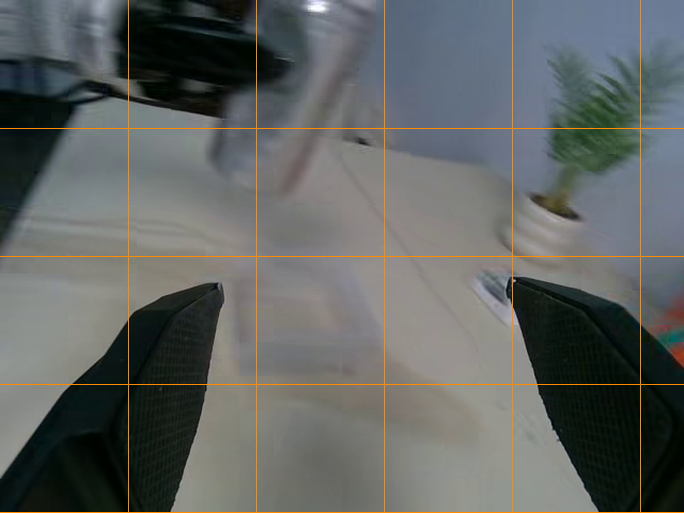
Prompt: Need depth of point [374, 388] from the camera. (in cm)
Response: Roughly 32.4 centimetres.

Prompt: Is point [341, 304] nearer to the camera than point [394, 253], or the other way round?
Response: Point [341, 304].

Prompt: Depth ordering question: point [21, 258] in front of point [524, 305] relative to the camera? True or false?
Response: False.

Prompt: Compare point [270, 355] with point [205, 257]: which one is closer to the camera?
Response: Point [270, 355].

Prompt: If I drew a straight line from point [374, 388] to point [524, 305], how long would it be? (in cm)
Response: Roughly 24.5 centimetres.

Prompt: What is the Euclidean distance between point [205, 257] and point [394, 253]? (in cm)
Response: Roughly 22.9 centimetres.

